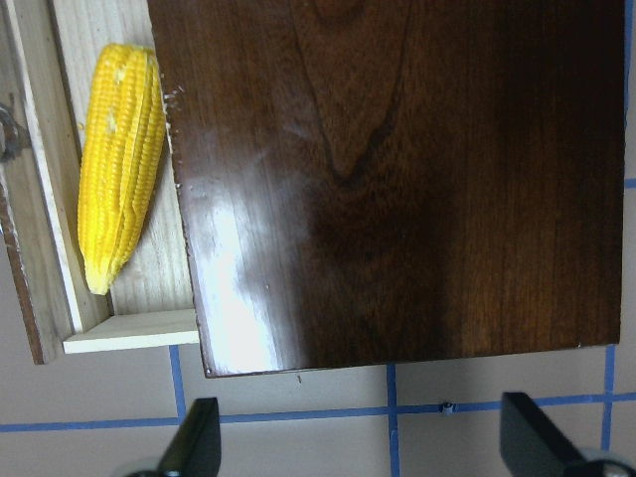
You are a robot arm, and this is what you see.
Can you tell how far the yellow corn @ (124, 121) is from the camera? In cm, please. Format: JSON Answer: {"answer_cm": 30.8}
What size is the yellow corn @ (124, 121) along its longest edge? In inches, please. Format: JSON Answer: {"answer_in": 7.1}
